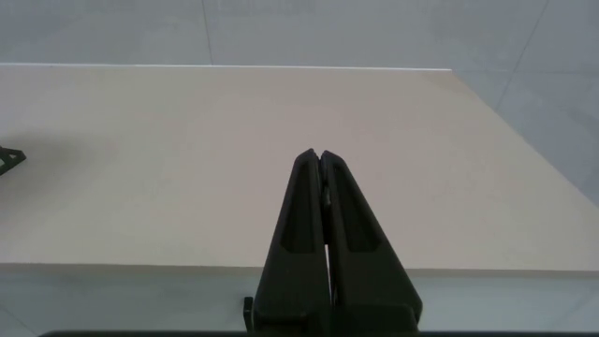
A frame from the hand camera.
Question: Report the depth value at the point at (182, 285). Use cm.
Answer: Its depth is about 35.7 centimetres.

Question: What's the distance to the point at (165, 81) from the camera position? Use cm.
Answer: Depth: 65.6 centimetres.

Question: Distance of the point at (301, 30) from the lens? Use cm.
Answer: 71.9 centimetres, roughly.

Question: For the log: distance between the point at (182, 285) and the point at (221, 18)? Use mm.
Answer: Just about 601 millimetres.

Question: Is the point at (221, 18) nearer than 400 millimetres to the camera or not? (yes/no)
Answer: no

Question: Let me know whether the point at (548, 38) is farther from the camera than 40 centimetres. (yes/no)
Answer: yes

